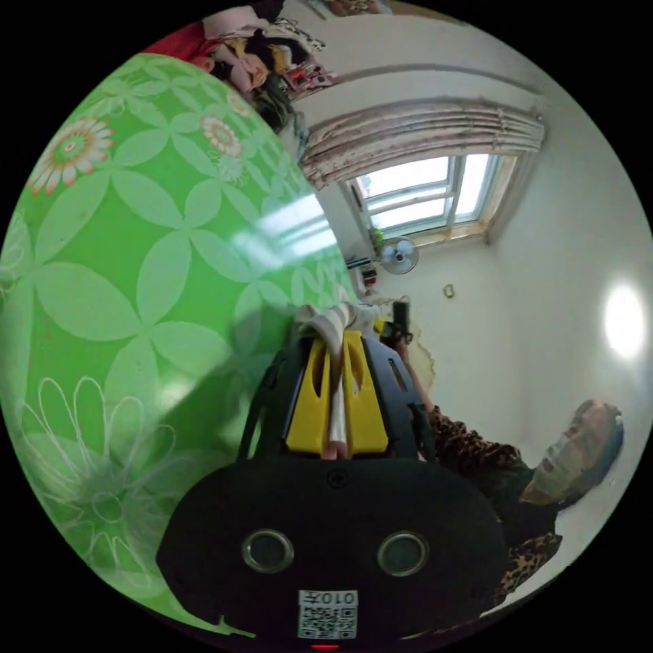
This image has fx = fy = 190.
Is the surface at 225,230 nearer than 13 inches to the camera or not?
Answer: yep
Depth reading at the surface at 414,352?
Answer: 109.3 inches
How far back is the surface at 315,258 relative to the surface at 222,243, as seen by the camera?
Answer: 9.0 inches
